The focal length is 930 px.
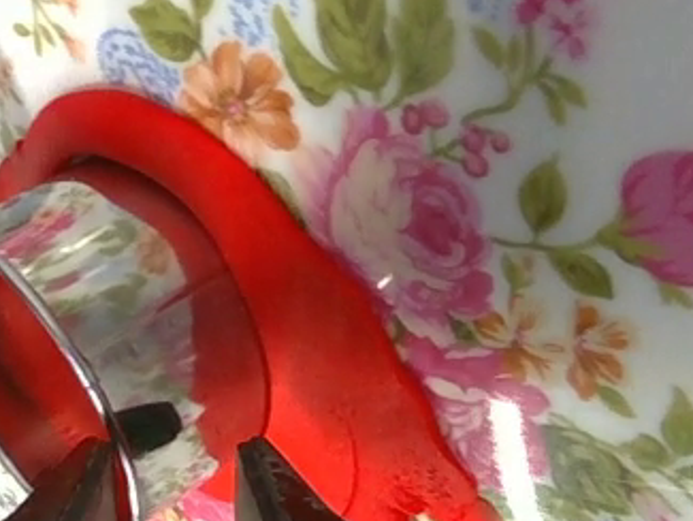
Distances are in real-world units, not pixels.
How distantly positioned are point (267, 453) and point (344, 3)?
0.202 ft

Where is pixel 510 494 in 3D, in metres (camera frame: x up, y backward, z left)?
(-0.035, -0.142, -0.024)

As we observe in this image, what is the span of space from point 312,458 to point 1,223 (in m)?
0.068

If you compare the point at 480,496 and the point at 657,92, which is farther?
the point at 480,496

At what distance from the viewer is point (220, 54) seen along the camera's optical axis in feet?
0.454

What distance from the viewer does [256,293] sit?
15.3cm

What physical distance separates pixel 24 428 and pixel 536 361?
0.100 meters

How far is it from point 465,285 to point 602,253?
0.067 ft

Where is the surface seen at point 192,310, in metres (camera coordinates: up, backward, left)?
(-0.008, -0.150, 0.025)

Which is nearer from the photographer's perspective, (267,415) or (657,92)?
(657,92)

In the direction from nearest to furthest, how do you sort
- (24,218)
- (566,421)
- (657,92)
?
(657,92)
(566,421)
(24,218)

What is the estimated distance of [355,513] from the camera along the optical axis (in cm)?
16.6

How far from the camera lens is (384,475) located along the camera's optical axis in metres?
0.156

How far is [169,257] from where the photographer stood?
15.1 cm

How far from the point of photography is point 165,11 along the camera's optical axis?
0.142 meters

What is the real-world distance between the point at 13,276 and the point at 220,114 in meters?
0.041

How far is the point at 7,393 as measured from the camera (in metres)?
0.171

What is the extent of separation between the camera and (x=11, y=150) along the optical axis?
0.628ft

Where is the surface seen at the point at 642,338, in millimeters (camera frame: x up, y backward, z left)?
(-9, -115, -34)

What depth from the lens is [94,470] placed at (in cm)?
11.8

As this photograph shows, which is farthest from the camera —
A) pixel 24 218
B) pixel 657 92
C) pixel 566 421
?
pixel 24 218

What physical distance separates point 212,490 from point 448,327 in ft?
0.297

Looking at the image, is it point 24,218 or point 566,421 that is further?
point 24,218
